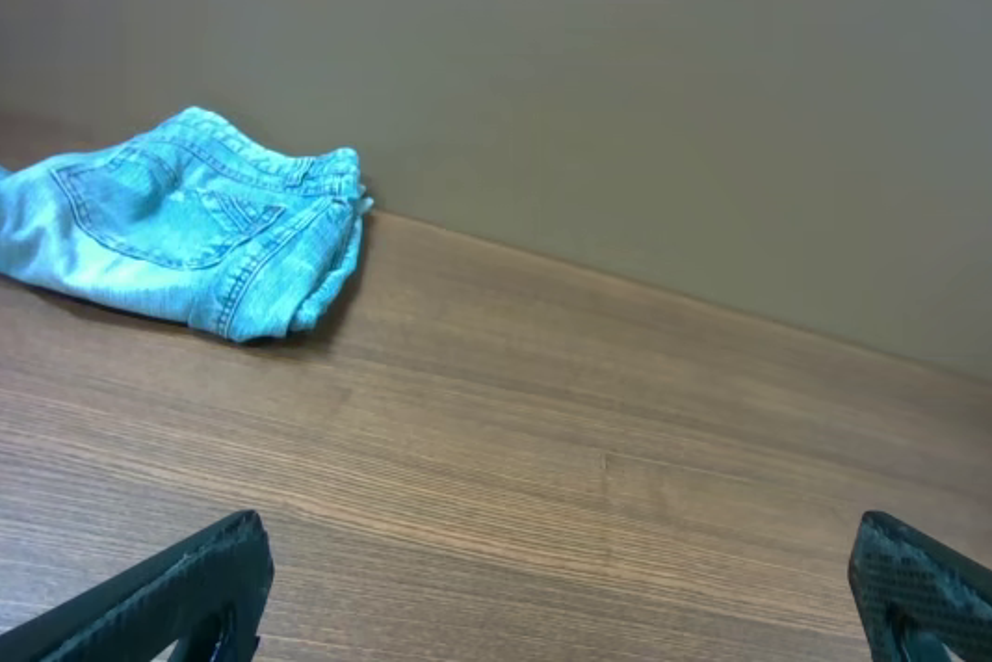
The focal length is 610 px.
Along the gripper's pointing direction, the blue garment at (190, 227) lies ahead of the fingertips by 33.6 centimetres.
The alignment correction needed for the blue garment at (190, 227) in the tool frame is 26.4 centimetres left and 4.9 centimetres down.
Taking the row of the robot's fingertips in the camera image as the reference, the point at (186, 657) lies below it.
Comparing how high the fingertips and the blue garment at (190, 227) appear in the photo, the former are lower.
